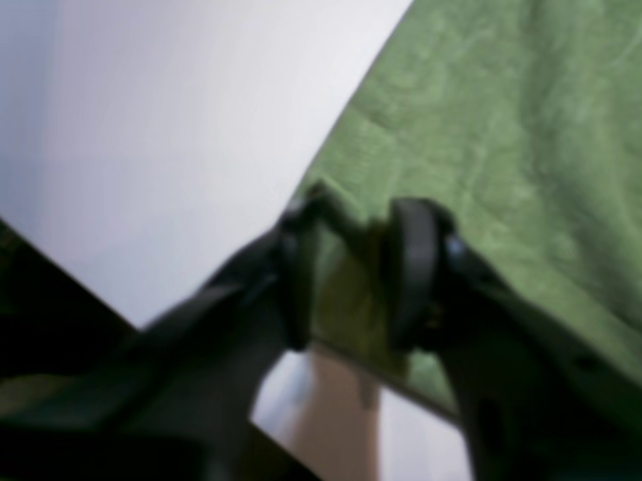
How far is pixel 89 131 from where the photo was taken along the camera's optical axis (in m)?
0.13

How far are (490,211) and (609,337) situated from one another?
62mm

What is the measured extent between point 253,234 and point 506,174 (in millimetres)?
93

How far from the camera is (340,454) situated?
4.83 inches

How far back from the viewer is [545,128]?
12.6 cm

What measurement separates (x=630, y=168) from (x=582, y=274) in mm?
48

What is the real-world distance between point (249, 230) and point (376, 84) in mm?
67

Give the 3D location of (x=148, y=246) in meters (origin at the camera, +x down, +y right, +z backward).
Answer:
(0.002, -0.056, -0.125)

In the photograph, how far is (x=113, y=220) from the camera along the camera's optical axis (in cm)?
12.5

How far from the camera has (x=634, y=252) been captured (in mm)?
117

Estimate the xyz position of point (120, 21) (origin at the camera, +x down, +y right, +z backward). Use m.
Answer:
(-0.073, -0.066, -0.127)

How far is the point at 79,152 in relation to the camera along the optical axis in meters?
0.12

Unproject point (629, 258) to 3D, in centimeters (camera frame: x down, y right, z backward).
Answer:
(0.6, 10.8, -11.6)

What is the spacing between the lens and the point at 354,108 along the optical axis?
0.13 metres

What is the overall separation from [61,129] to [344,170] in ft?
0.30

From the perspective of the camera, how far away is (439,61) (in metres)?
0.13

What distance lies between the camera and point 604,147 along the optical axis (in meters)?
0.13

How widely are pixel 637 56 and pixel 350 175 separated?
123mm
